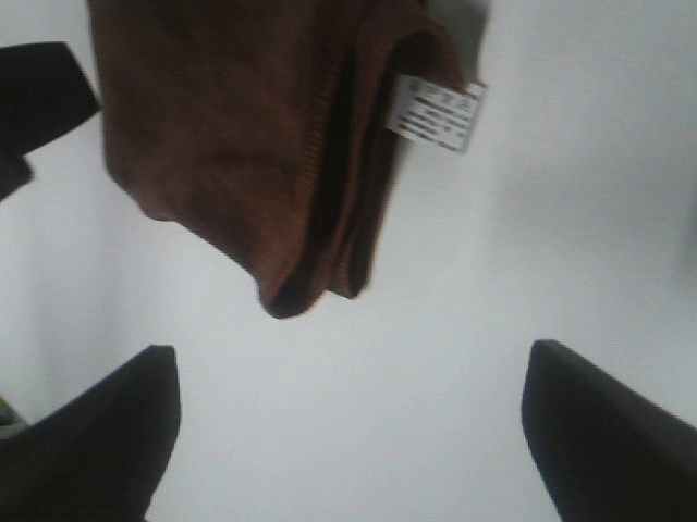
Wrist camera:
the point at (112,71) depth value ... 24.1 cm
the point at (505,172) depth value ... 16.6 cm
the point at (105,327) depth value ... 34.2 cm
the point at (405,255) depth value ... 19.6 cm
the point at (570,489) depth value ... 10.1 cm
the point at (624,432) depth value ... 8.3 cm
